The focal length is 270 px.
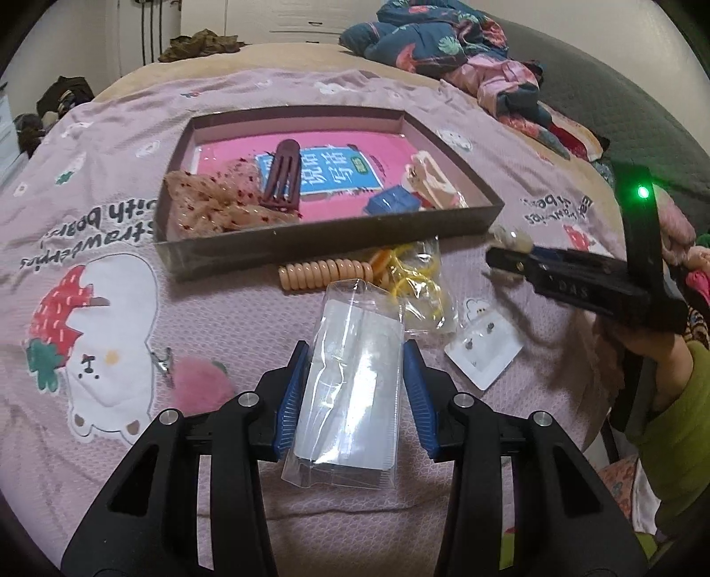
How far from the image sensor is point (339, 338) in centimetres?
11.5

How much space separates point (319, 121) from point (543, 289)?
328mm

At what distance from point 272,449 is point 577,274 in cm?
17.6

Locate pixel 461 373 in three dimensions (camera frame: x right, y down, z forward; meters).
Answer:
(0.069, 0.058, 0.160)

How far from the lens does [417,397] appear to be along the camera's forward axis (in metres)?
0.09

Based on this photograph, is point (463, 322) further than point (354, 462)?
Yes

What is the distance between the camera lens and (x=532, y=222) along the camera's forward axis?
11.50 inches

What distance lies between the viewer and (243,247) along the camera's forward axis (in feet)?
0.54

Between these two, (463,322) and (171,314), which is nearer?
(171,314)

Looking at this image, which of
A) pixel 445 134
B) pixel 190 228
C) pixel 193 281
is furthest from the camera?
pixel 445 134

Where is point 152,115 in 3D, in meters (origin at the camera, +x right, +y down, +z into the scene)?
(-0.334, -0.278, 0.293)

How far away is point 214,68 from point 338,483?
977mm

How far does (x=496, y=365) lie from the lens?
6.33 inches

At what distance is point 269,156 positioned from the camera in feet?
0.89

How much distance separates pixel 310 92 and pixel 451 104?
366 millimetres

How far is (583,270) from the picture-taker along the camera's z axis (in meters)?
0.13

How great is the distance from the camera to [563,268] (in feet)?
0.45
